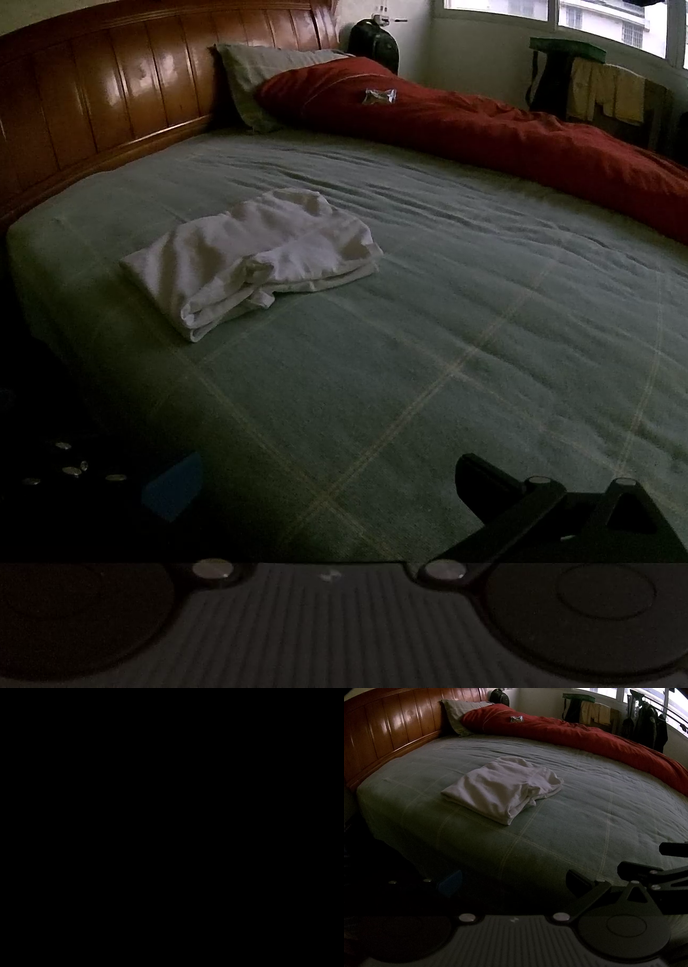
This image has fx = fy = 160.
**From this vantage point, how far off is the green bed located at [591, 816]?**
about 32.7 centimeters

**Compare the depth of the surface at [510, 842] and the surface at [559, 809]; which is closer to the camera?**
the surface at [510, 842]

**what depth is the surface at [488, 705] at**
about 120.0 centimeters

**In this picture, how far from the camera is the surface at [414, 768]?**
about 52.9 centimeters

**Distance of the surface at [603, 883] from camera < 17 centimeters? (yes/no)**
yes

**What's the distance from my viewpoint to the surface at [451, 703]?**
about 86.6 centimeters

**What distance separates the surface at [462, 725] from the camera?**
about 95.2 centimeters

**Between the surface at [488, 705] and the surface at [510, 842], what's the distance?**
about 160.4 centimeters

